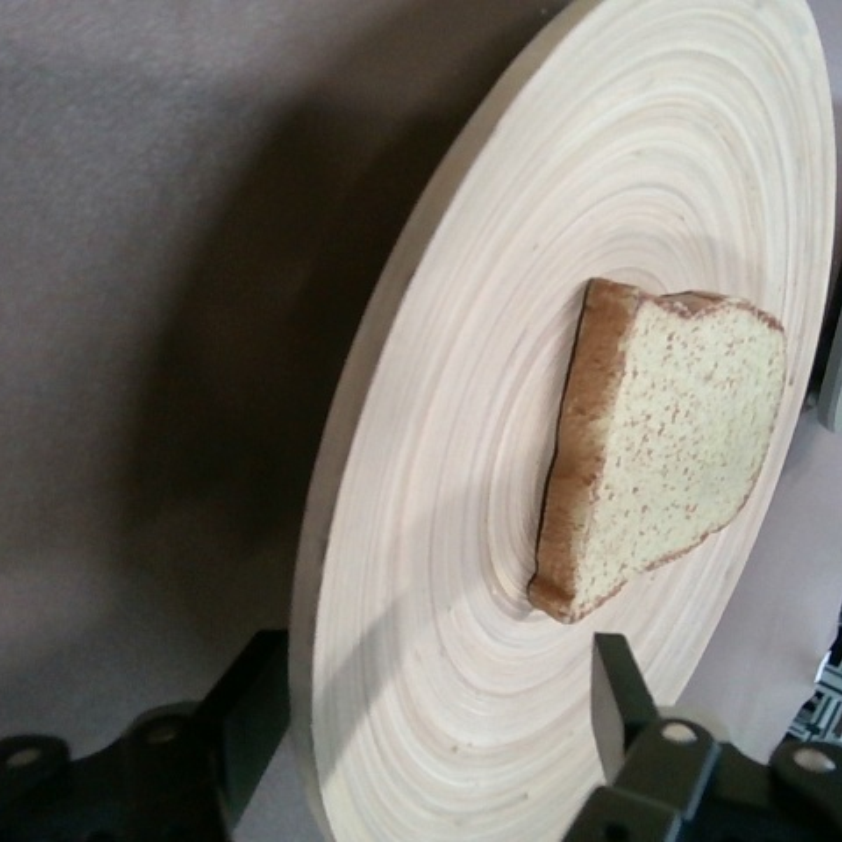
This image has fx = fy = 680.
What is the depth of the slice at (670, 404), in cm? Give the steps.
True size ≈ 10.7 cm
Endpoints: (637, 572), (693, 293)
Apparent size = √((693 - 637)² + (572 - 293)²) = 285 px
Depth = focal length · true size / apparent size = 680 · 10.7 / 285 = 25.5 cm
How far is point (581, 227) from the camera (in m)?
0.20
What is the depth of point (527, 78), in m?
0.12
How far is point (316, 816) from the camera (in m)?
0.14
